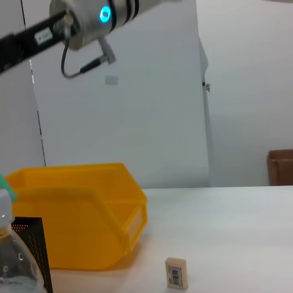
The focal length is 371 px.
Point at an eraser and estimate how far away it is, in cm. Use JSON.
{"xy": [176, 272], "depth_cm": 42.8}
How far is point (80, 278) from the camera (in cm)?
48.2
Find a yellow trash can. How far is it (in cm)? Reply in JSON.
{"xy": [92, 214], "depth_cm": 46.8}
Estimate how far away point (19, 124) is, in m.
0.842
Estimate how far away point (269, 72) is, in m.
2.551
